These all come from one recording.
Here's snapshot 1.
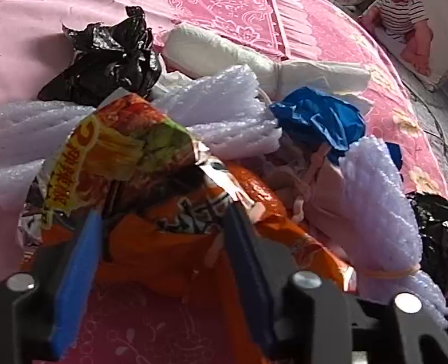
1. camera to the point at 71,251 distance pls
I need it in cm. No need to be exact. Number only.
9
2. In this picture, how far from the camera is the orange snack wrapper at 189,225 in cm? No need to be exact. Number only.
12
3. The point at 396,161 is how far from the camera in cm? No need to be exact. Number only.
24
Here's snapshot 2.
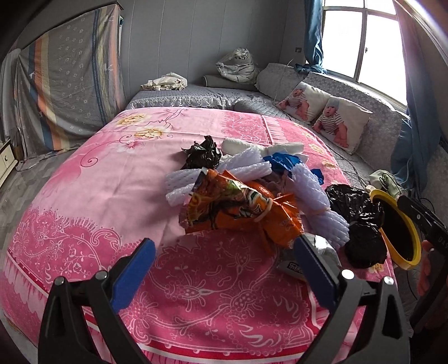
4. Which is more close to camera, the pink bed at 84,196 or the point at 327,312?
point at 327,312
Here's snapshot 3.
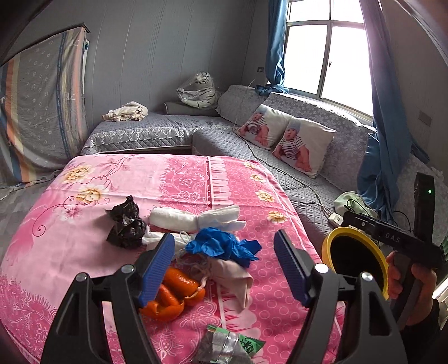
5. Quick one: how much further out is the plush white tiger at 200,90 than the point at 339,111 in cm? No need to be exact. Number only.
91
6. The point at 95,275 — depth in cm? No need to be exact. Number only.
19
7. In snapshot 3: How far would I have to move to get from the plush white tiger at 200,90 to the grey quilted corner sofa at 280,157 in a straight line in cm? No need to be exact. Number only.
149
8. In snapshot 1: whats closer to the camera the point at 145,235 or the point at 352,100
point at 145,235
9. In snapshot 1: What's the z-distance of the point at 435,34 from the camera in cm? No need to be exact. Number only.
90
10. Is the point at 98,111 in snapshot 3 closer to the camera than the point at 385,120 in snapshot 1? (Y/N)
N
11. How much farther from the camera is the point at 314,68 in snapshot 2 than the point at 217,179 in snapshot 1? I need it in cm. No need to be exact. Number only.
117
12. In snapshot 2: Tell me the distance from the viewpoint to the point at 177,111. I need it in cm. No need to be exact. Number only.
52
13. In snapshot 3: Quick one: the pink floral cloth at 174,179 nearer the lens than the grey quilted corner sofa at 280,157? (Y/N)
Y
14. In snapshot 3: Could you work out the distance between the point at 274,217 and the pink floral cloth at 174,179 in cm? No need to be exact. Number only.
27
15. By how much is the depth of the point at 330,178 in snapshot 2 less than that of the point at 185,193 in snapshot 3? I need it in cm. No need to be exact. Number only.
9
